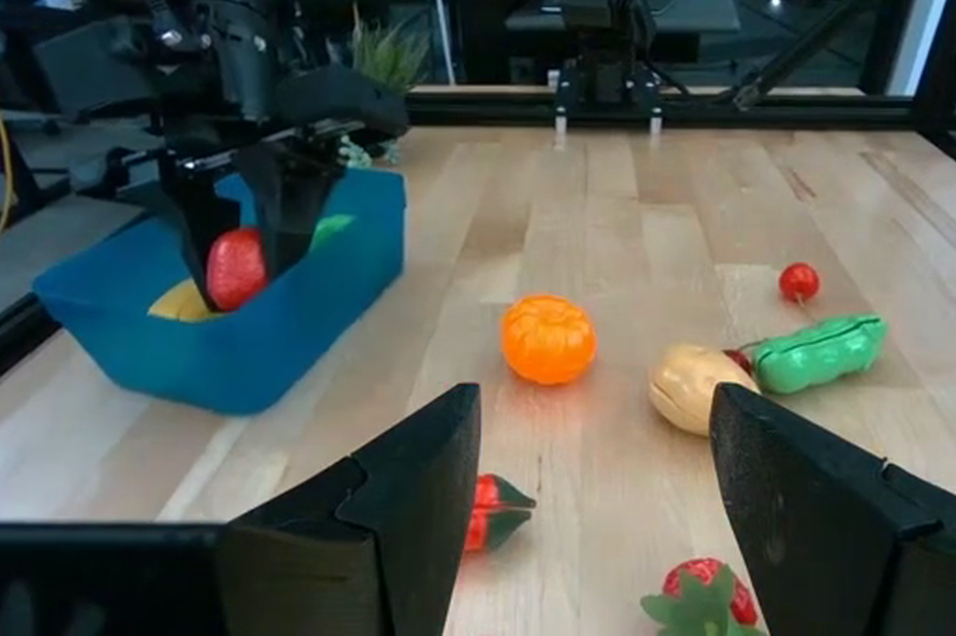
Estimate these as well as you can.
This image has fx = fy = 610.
Input: In a copy of this image mirrored left-to-right, is the yellow pear-shaped toy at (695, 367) to the left or right of the orange at (549, 337)?
Output: left
Input: Would you be wrong to say the strawberry at (702, 605) is in neither the centre nor the right of the picture?
Output: yes
Input: If the strawberry at (702, 605) and the orange at (549, 337) traded places in a tray, with the strawberry at (702, 605) moving to where the orange at (549, 337) is, which way in the image would the strawberry at (702, 605) move, left or right?
Output: left
Input: Scanning sideways across the image, starting from which edge, right or left, would the yellow pear-shaped toy turn up later?
Output: left
